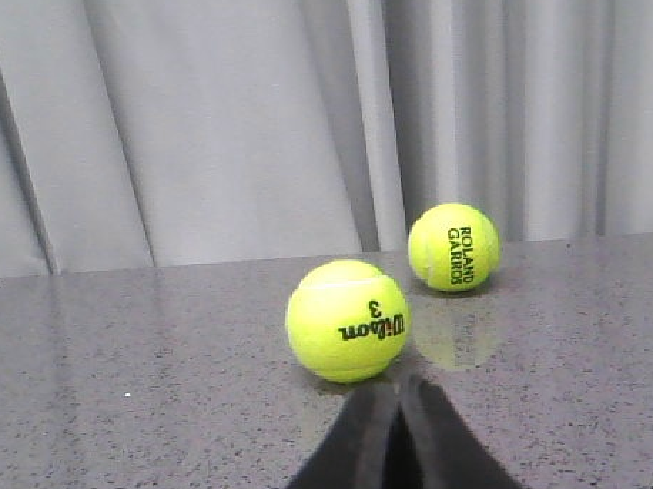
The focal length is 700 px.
Width-wise, the Wilson tennis ball at (347, 311) comes in at 6.6 centimetres.
In camera coordinates, the Wilson tennis ball at (347, 311) has a depth of 36.2 centimetres.
